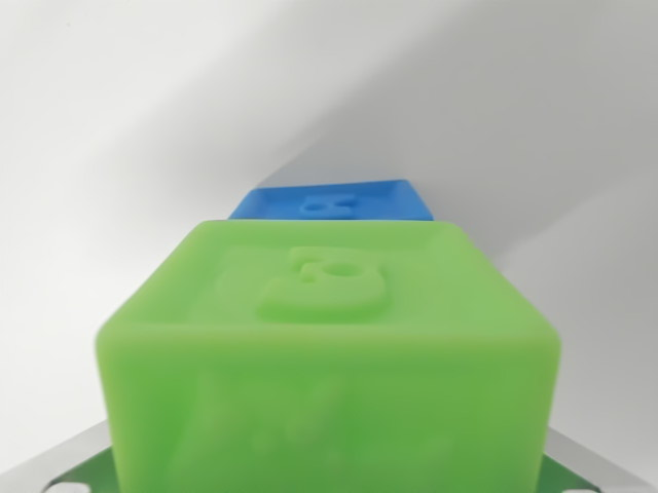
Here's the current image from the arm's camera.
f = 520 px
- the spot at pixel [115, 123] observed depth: 16.8 cm.
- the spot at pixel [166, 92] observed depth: 16.5 cm.
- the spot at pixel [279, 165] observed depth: 17.2 cm.
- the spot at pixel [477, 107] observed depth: 16.6 cm.
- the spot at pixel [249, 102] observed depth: 16.6 cm.
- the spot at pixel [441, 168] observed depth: 17.2 cm.
